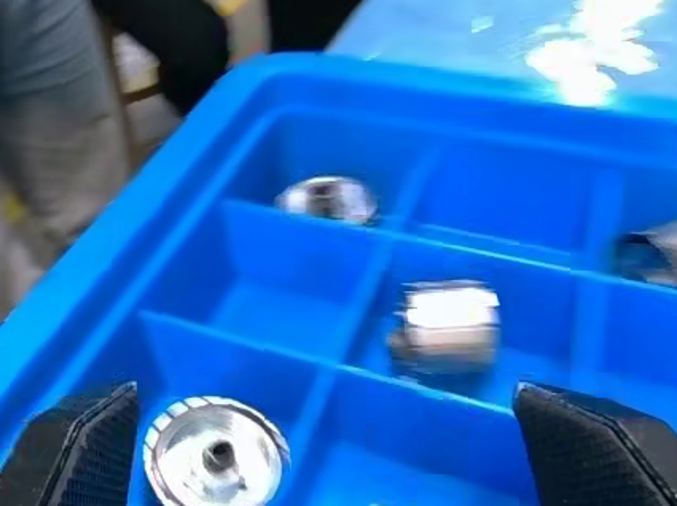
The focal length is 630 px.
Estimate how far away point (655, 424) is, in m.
0.077
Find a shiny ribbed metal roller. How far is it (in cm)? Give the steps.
Position in the image: (217, 457)
Endpoints: (147, 432), (276, 491)
Apparent size = √((276 - 147)² + (491 - 432)²) = 142 px
Physical size ≈ 3.4 cm
Depth = focal length × physical size / apparent size = 630 × 3.4 / 142 = 15.1 cm
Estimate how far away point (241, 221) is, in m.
0.182
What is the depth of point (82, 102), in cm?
77.6
